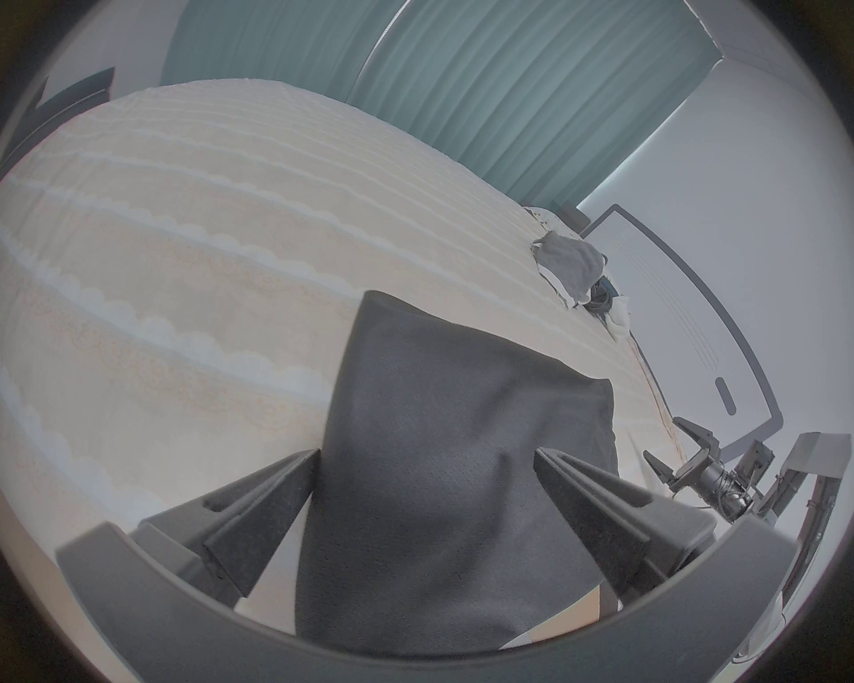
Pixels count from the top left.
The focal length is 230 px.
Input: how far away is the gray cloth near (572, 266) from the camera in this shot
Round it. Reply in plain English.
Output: By my estimate, the gray cloth near (572, 266) is 46 cm from the camera.
